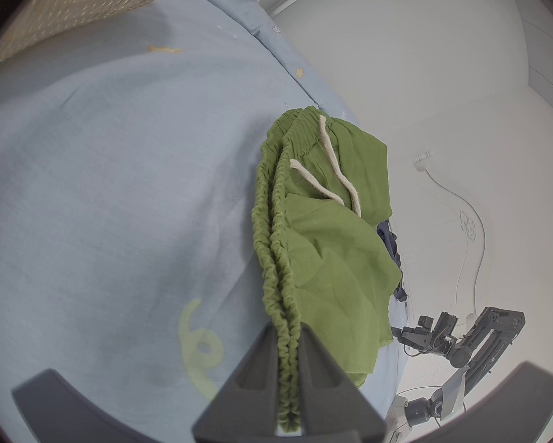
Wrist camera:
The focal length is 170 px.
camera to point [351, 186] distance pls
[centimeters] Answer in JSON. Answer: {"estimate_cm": 16.9}
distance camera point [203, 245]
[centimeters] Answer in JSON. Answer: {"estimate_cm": 9.1}
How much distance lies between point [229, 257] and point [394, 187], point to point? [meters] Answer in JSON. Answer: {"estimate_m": 1.559}
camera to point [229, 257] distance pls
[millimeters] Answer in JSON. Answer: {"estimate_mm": 101}
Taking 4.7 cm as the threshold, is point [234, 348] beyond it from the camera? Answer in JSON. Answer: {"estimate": true}
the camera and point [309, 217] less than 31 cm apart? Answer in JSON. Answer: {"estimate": true}
